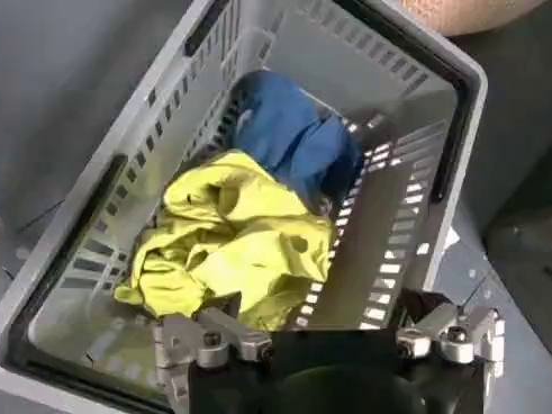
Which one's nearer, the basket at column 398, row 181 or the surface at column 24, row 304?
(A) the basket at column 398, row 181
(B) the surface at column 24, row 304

(B)

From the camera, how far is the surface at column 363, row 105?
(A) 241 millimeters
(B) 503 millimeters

(B)

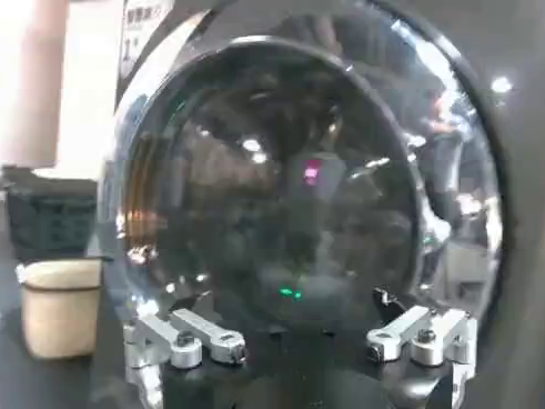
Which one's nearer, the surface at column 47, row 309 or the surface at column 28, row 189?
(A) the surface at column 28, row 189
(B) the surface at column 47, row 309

(B)

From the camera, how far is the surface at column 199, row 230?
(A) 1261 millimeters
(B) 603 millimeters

(B)

